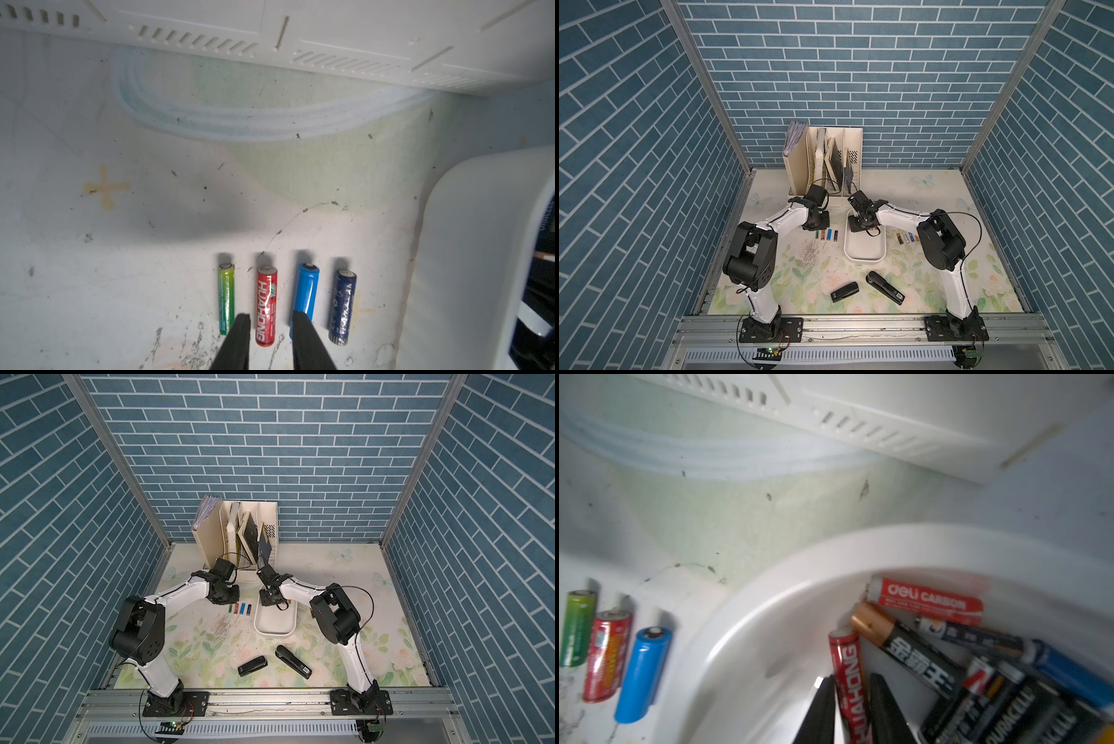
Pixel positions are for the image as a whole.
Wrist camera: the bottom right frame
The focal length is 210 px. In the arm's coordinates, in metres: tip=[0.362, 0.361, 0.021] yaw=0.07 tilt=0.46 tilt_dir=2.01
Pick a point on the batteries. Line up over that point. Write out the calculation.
Batteries: pixel (979, 677)
Where the gripper would land: (847, 682)
Offset right in the picture: about 0.055 m
Offset up in the picture: about 0.008 m
Picture right, in the arm's axes = (cos(yaw), sin(yaw)) = (cos(0.07), sin(0.07)) = (0.998, 0.070)
Picture up, in the arm's axes = (-sin(yaw), cos(yaw)) = (-0.070, 0.998)
Move = offset right * picture right + offset up * picture up = 0.055 * (0.998, 0.070) + 0.008 * (-0.070, 0.998) = (0.054, 0.012) m
New position = tip + move = (0.362, 0.361) + (0.054, 0.012) = (0.416, 0.373) m
Length of the move = sqrt(0.054^2 + 0.012^2) = 0.055 m
Lined up before moving (within 0.02 m)? 0.055 >= 0.02, so no
